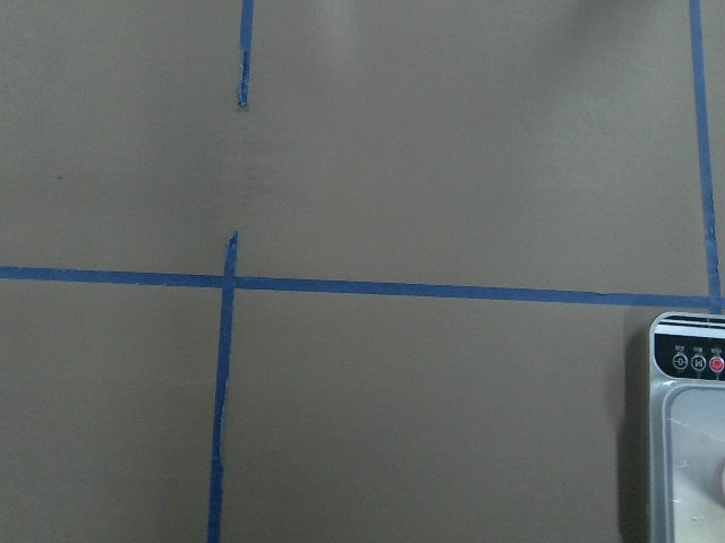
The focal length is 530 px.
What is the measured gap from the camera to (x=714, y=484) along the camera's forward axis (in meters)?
0.383

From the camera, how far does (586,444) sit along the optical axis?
0.416 metres

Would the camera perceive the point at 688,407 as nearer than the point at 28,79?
Yes

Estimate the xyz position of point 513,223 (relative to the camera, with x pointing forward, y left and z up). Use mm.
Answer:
(440, -126, 43)

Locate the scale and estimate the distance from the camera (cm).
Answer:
[684, 431], 38.8 cm

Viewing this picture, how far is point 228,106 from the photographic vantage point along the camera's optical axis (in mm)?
446

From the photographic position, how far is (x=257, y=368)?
16.52 inches

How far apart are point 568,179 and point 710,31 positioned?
0.190m

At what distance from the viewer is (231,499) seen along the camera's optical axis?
16.01 inches

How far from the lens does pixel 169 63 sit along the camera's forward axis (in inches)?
17.68

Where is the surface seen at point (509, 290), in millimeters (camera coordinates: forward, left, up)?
(433, -120, -13)

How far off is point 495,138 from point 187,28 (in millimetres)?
281

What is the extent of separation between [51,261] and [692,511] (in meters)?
0.527

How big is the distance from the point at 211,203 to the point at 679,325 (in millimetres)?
386

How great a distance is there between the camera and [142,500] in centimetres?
40.5

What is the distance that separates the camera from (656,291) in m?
0.434

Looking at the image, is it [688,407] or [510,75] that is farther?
[510,75]
